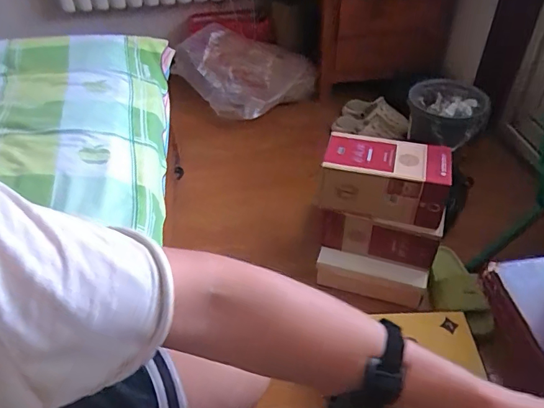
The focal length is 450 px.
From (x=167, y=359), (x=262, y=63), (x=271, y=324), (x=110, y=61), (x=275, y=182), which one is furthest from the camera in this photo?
(x=262, y=63)

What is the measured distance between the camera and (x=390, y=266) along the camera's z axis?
111.9cm

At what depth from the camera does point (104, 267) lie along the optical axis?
0.284m

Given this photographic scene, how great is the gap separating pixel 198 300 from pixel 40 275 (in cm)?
11.5

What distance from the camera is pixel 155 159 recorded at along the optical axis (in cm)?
102.5

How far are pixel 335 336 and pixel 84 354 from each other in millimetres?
186

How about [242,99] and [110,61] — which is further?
[242,99]

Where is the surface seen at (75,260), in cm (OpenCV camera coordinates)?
(-11.9, 3.5, 27.3)

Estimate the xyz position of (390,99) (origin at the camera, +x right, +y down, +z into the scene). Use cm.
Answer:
(43.2, -37.9, 164.0)

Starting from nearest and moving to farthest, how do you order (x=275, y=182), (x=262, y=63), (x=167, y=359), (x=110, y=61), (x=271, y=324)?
(x=271, y=324) → (x=167, y=359) → (x=110, y=61) → (x=275, y=182) → (x=262, y=63)

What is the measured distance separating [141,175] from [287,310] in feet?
2.118

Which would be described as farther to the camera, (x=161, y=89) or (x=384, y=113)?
(x=384, y=113)

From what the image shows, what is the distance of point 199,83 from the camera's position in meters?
1.692

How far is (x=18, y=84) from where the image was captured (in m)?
1.134

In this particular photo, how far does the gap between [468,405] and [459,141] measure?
111.1 cm

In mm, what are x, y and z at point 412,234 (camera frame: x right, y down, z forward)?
(328, 70, 1049)

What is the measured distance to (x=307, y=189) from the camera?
1506 millimetres

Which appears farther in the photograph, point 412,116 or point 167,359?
point 412,116

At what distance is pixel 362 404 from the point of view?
389 mm

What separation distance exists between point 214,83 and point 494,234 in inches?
44.15

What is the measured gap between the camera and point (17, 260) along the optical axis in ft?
0.812

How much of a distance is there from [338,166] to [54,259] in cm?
78.1

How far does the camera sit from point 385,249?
1115 millimetres
